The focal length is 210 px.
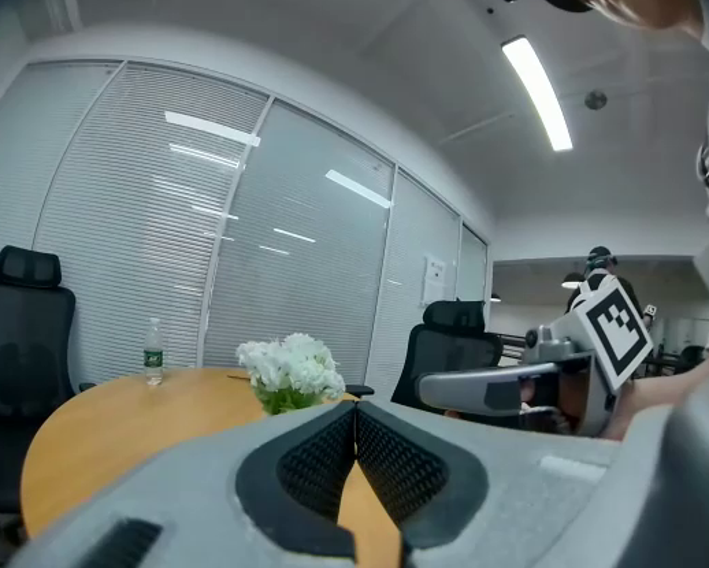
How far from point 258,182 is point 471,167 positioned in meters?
3.032

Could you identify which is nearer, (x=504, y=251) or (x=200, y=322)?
(x=200, y=322)

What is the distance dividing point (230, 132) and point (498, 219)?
12.006ft

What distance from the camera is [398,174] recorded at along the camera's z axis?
1727mm

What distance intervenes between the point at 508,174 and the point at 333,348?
3.878 meters

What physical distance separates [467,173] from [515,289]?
2.729 metres

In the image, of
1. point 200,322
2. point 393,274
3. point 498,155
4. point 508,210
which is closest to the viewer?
point 200,322

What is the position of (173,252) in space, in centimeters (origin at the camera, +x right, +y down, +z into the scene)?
(-87.9, -17.0, 81.8)

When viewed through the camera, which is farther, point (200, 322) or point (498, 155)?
point (498, 155)

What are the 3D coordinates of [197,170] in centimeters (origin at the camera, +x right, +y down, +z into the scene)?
(-81.5, -61.3, 87.1)

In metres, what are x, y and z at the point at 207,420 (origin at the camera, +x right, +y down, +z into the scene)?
(-0.405, 0.366, 0.421)

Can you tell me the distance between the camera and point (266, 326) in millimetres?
1071

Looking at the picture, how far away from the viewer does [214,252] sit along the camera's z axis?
3.052 feet

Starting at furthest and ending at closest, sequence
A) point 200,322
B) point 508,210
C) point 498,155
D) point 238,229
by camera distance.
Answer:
point 508,210 → point 498,155 → point 238,229 → point 200,322

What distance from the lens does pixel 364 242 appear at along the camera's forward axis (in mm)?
1474

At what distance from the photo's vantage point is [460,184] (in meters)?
2.402

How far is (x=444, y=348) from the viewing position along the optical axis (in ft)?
3.038

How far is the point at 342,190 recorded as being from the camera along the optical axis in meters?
1.377

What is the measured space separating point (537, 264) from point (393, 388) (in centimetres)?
298.8

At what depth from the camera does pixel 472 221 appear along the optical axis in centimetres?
253.9

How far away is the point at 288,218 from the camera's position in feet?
3.807

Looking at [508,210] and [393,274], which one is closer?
[393,274]

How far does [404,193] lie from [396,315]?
107.2cm
